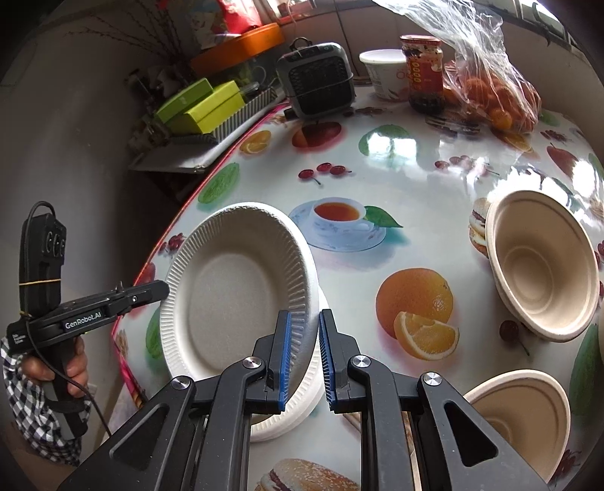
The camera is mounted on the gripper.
### Not the pixel distance, the real one: how far is the red-labelled jar seen at (422, 76) from the small grey fan heater seen at (317, 83)? In millimetres, please.
169 mm or so.

### Could you estimate how far the small grey fan heater seen at (317, 83) is from the camera? In millimetres, please.
Close to 298 mm.

### Between the point at (385, 324) and the white tub seen at (384, 71), which is at greater depth?
That's the white tub seen at (384, 71).

